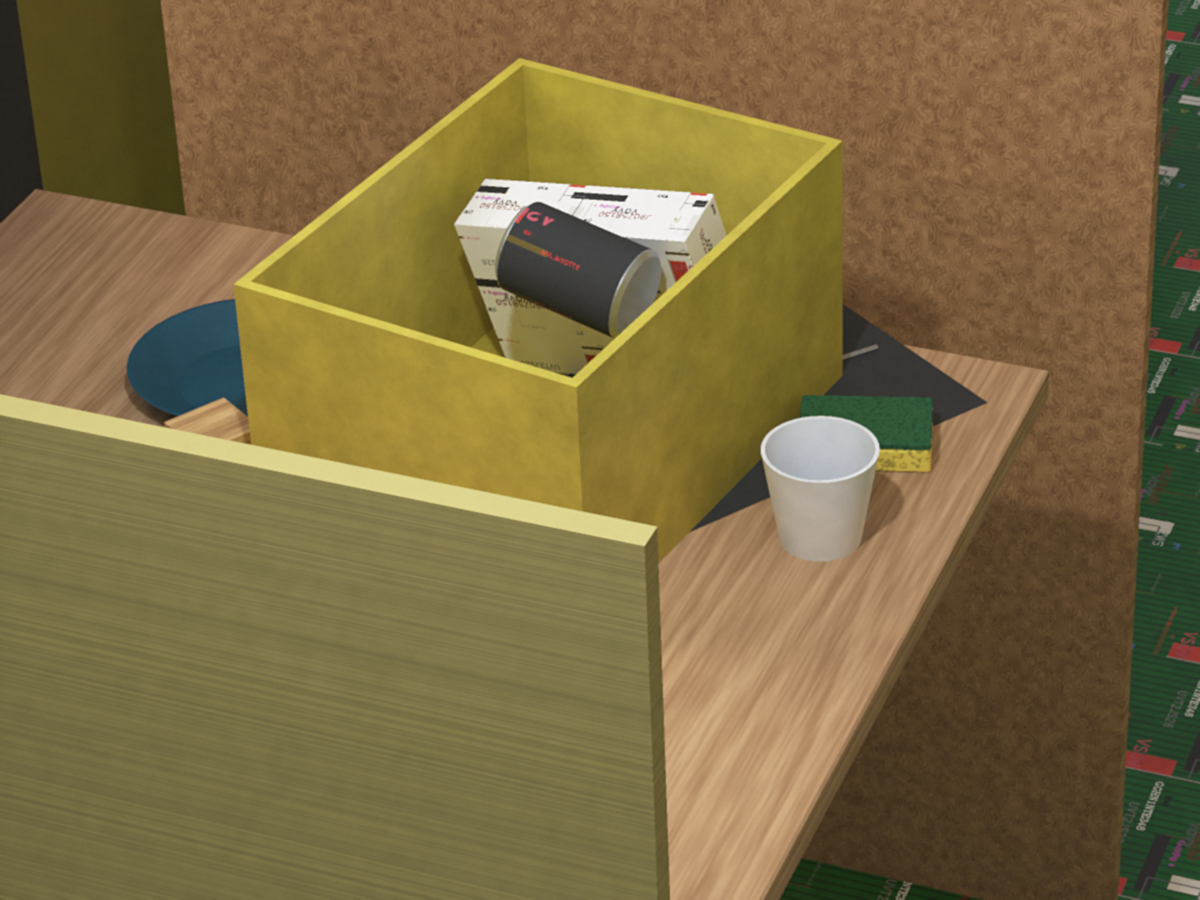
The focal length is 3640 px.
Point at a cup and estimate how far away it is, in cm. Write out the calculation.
Location: (820, 484)
Endpoints: (820, 416), (820, 561)
Size in the image = 561 - 416 = 145 px
Real size: about 11.2 cm
Depth = focal length * real size / size in the image = 3640 * 11.2 / 145 = 281.2 cm
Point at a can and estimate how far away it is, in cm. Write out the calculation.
Location: (577, 269)
Endpoints: (502, 237), (652, 302)
Size in the image = sqrt((652 - 502)^2 + (302 - 237)^2) = 163 px
Real size: about 12.6 cm
Depth = focal length * real size / size in the image = 3640 * 12.6 / 163 = 281.4 cm
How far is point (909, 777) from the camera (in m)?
3.66
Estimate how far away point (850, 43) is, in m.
3.23
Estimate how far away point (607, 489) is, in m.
2.67
